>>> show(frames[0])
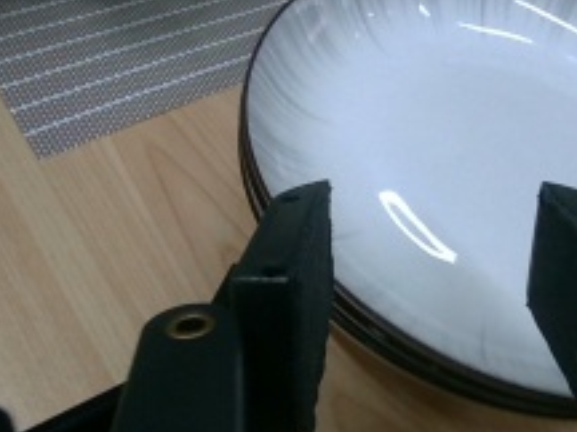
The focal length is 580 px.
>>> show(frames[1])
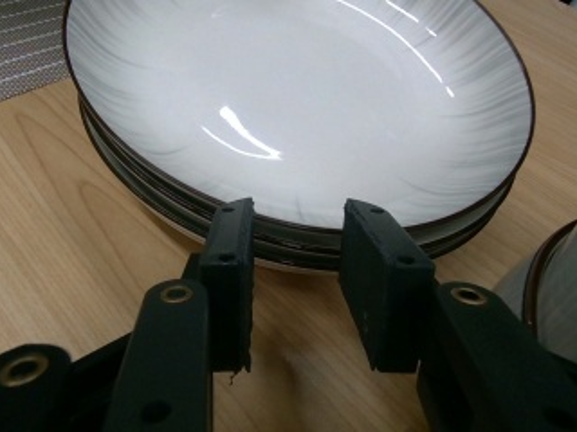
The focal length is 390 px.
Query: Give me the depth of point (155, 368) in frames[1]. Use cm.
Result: 5.2 centimeters
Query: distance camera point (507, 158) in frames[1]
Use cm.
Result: 15.6 centimeters
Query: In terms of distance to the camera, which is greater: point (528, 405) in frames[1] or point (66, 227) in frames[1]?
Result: point (66, 227) in frames[1]
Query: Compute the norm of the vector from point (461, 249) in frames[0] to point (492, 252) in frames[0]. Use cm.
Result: 1.1 centimeters
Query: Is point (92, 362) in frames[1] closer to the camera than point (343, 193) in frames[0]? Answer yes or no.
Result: yes
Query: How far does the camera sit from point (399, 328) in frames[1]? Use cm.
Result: 7.8 centimeters
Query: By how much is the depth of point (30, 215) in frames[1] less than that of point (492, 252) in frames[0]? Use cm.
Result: 4.8 centimeters
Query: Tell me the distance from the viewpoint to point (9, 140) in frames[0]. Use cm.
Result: 21.1 centimeters
